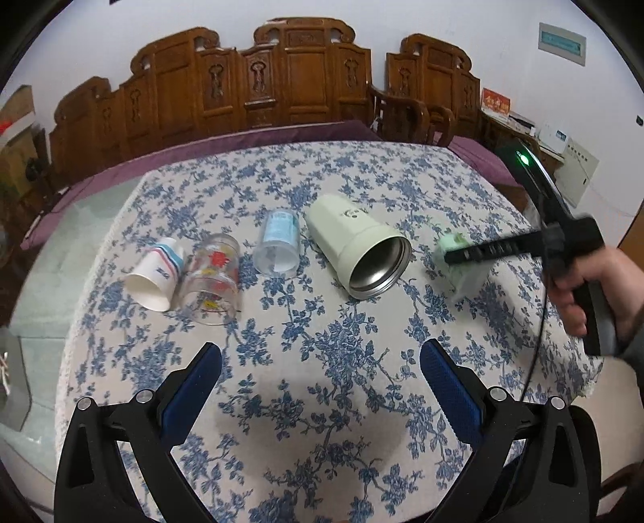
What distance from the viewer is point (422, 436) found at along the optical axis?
0.20 metres

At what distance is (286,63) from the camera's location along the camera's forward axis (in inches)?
36.08

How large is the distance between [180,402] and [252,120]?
1.34 metres

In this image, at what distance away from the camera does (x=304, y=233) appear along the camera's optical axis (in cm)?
38.3

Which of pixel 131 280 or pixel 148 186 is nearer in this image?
pixel 131 280

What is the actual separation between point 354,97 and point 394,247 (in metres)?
1.21

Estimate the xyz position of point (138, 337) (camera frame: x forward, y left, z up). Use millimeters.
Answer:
(251, 239, -84)

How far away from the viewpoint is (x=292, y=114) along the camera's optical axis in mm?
1090

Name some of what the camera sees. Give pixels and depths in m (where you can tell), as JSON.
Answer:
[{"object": "printed glass", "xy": [211, 278]}, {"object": "clear plastic cup", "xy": [278, 243]}, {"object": "cream steel tumbler", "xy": [356, 246], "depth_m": 0.254}, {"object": "paper cup", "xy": [155, 274], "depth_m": 0.251}]

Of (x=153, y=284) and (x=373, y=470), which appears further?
(x=153, y=284)

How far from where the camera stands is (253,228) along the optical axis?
0.39 m

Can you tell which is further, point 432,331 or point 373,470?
point 432,331

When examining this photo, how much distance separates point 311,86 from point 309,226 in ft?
3.72

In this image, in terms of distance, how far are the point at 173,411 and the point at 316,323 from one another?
0.720 ft

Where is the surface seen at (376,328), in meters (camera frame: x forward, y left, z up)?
(0.280, -0.064, -0.064)

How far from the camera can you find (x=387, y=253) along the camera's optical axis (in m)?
0.31

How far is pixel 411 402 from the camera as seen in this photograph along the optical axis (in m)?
0.22

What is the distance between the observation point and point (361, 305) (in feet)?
0.98
